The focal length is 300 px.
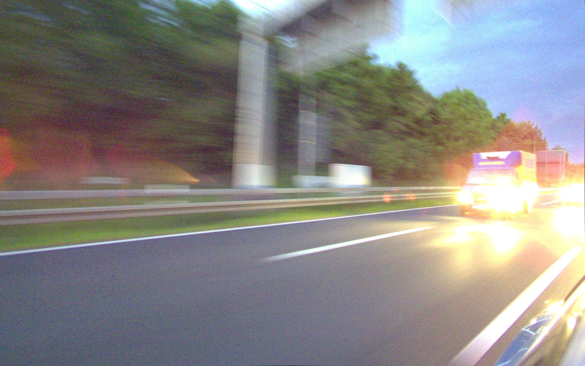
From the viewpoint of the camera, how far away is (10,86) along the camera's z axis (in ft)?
33.8

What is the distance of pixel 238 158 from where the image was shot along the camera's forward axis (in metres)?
16.0

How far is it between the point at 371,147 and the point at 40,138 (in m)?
21.4

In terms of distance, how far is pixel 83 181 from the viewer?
11.8 m

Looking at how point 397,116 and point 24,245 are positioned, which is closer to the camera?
point 24,245

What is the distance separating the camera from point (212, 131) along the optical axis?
16.0 meters

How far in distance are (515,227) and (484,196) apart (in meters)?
3.44

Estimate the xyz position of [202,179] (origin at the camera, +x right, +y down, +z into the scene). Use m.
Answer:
(-4.30, -0.01, 15.04)

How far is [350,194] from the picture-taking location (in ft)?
53.9

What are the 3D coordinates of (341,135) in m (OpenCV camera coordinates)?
(3.96, -3.14, 22.66)

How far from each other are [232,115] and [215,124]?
1419mm

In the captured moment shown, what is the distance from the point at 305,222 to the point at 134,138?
825 cm

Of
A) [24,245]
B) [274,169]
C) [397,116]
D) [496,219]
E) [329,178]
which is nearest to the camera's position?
[24,245]

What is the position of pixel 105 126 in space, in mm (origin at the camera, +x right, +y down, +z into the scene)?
(-7757, -2163, 12797)

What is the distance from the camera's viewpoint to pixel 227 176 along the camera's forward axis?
15981 millimetres

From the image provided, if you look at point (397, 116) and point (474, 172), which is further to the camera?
point (397, 116)

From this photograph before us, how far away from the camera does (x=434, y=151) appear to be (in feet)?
113

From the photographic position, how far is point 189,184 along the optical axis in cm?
1429

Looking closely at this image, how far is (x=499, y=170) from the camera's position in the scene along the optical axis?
14.3 m

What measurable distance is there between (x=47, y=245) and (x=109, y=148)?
723 cm

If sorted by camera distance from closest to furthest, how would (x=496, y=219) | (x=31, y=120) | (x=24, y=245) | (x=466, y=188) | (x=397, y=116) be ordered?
1. (x=24, y=245)
2. (x=31, y=120)
3. (x=496, y=219)
4. (x=466, y=188)
5. (x=397, y=116)

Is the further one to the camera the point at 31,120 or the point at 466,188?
the point at 466,188

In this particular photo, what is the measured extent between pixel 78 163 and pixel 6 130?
2.42 m
